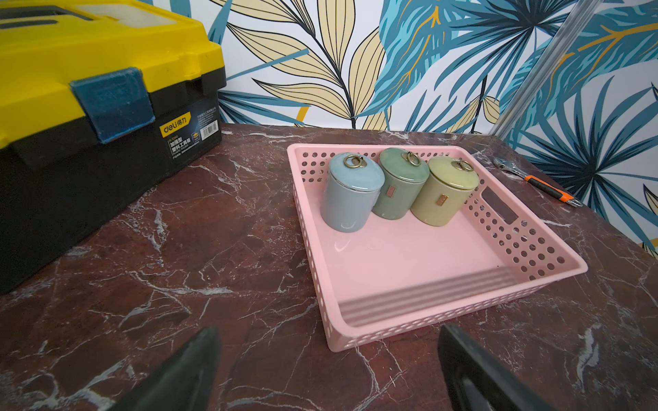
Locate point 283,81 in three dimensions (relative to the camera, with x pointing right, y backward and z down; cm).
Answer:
(-10.0, -50.9, -25.4)

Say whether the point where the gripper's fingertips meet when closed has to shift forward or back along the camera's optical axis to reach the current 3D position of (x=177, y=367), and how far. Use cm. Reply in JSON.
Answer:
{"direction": "back", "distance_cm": 2.5}

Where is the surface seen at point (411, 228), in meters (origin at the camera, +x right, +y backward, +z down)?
(0.139, -0.388, 0.038)

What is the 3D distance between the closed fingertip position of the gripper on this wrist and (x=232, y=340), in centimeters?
18.8

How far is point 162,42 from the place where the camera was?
27.7 cm

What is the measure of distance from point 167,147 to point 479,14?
71.0 centimetres

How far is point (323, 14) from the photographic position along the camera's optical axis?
1.489 ft

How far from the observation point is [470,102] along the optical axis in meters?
0.695

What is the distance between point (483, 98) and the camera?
2.300 ft

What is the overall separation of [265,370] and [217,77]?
379 mm

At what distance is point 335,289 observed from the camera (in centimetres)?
28.9

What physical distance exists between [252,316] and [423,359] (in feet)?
0.638

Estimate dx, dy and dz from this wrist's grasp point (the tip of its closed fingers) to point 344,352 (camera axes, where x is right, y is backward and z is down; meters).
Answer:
(0.017, -0.150, 0.098)

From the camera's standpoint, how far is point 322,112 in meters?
0.584

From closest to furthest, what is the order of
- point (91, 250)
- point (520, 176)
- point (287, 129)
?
point (91, 250), point (287, 129), point (520, 176)

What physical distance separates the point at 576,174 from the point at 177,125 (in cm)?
93.5

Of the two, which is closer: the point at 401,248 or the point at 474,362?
the point at 474,362

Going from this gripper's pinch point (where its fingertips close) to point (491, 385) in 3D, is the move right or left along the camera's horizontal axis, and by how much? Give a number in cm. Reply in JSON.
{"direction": "right", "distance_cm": 4.7}

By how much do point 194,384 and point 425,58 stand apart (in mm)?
695

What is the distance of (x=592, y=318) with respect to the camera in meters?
0.337

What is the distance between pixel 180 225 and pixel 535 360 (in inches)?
18.75

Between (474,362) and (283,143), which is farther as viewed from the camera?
(283,143)

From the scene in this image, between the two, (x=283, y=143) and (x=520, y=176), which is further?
(x=520, y=176)

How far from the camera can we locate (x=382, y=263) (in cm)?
33.0

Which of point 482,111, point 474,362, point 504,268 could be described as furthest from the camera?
point 482,111

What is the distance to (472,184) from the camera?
0.349m

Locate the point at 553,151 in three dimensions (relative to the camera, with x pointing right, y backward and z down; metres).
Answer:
(0.652, -0.667, -0.142)
